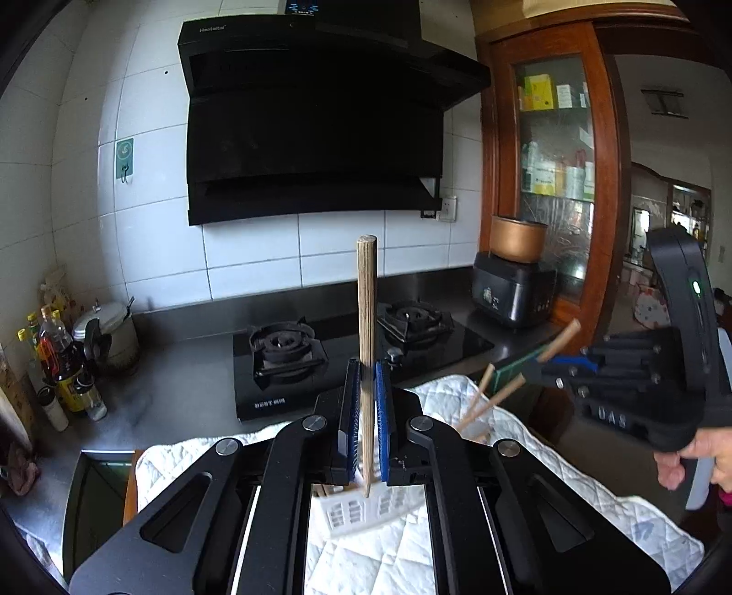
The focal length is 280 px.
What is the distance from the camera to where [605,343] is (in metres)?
0.16

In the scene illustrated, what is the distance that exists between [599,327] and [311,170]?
3.925 ft

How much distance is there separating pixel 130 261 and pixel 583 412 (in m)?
1.12

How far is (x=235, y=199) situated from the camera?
0.76 m

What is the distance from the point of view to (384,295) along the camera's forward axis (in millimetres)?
1138

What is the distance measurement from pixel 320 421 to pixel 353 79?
917 mm

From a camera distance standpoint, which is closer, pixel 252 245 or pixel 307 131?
pixel 307 131

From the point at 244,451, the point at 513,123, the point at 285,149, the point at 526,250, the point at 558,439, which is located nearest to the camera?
the point at 244,451

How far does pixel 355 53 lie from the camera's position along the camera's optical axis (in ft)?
1.77

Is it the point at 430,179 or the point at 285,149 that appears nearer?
the point at 285,149

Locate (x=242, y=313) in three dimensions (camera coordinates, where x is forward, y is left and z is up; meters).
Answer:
(0.916, 0.444, -0.060)

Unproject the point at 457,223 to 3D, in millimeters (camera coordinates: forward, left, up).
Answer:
(1218, -404, 331)

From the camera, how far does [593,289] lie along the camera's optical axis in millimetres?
810

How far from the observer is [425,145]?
0.93 metres

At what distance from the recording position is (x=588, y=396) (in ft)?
0.39

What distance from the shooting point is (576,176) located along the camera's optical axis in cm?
82.6

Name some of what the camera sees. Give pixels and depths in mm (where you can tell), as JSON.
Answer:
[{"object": "range hood", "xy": [316, 115], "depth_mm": 740}, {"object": "white slotted utensil holder", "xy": [352, 513], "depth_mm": 266}, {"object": "wooden chopstick", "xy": [367, 321]}]

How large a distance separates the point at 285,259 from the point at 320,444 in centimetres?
93.7
